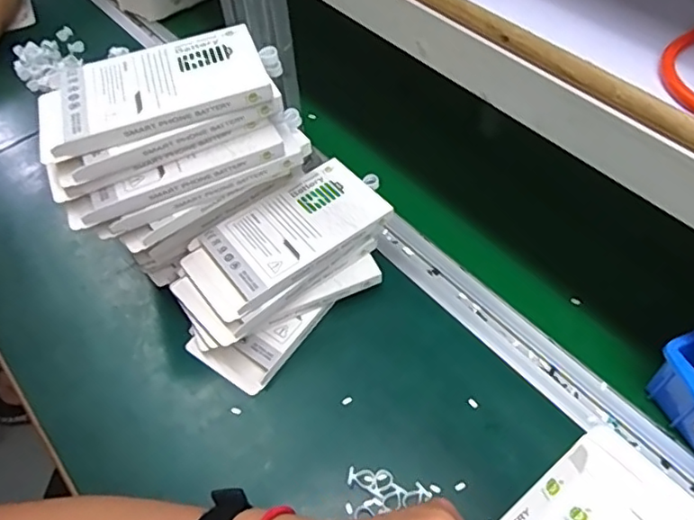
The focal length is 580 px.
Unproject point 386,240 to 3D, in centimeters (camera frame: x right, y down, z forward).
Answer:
(3.5, -1.7, 52.3)

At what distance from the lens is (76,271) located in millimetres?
512

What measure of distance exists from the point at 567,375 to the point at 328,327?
0.19 metres

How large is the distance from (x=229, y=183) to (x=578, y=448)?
27.7 centimetres

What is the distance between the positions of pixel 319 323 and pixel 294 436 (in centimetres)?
9.4

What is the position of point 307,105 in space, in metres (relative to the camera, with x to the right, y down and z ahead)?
(-0.043, -0.167, 0.628)

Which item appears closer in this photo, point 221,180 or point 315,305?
point 221,180

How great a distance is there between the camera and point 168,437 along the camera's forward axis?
0.42 metres

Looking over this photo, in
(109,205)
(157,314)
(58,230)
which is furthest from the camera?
(58,230)

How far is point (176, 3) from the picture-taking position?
721 mm

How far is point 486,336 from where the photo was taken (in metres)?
0.47

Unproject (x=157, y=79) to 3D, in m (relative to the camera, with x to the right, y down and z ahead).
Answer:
(-0.125, -0.120, 0.385)

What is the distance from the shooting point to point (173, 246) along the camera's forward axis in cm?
45.7

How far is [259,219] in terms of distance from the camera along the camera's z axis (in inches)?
17.71

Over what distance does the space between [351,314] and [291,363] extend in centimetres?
6.2

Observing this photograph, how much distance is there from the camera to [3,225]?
21.63 inches

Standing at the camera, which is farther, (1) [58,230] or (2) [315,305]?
(1) [58,230]

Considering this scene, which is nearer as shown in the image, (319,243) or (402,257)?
(319,243)

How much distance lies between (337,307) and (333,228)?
7.3 cm

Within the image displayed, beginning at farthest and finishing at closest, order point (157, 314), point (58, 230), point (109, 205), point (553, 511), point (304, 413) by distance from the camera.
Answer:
point (58, 230) > point (157, 314) > point (304, 413) > point (109, 205) > point (553, 511)

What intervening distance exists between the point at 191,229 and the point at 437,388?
225 mm

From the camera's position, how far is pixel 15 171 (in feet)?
1.92

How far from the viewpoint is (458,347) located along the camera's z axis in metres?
0.45
